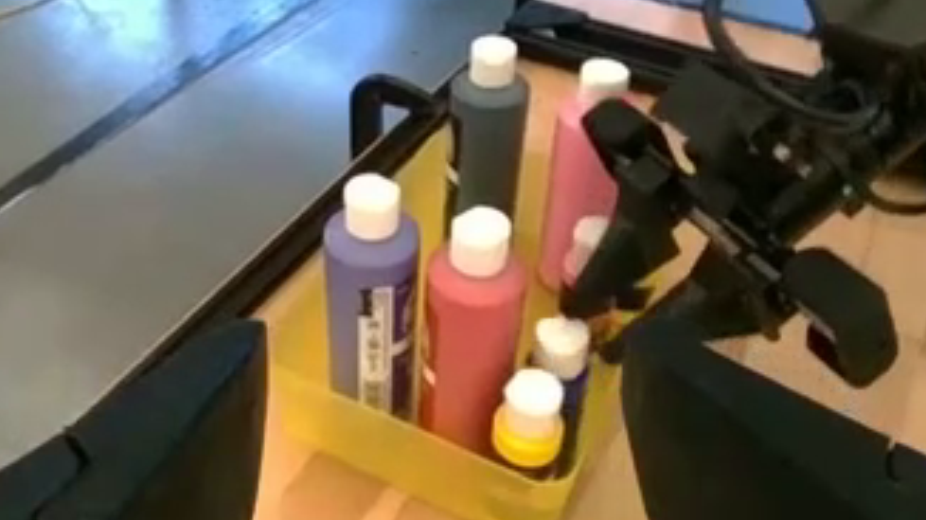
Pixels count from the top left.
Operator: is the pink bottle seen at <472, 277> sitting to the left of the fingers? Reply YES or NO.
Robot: NO
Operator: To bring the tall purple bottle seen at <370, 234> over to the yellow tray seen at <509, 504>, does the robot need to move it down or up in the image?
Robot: down
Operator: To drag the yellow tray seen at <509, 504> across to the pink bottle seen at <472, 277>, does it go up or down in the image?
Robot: up
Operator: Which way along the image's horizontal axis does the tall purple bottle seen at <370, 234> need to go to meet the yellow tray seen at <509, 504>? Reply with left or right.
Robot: right
